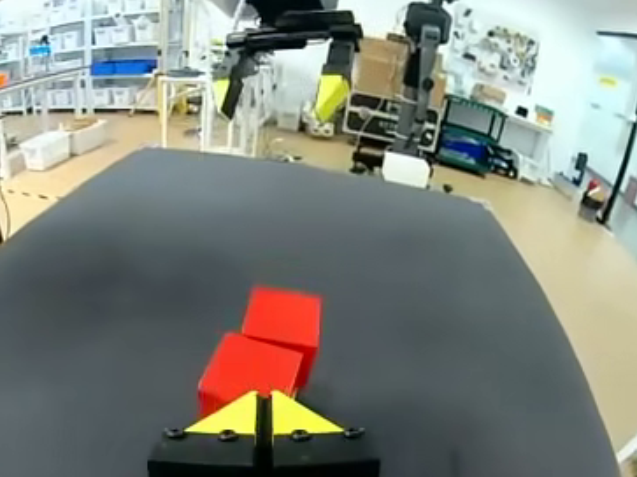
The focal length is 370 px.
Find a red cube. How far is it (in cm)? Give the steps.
Location: (285, 318)
Edges: (243, 325), (317, 344)
Apparent size = √((317 - 243)² + (344 - 325)²) = 76 px
True size ≈ 3.0 cm
Distance from the camera = focal length · true size / apparent size = 370 · 3.0 / 76 = 14.6 cm
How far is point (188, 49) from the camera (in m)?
3.696
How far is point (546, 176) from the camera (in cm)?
375.4
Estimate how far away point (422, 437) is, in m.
0.228
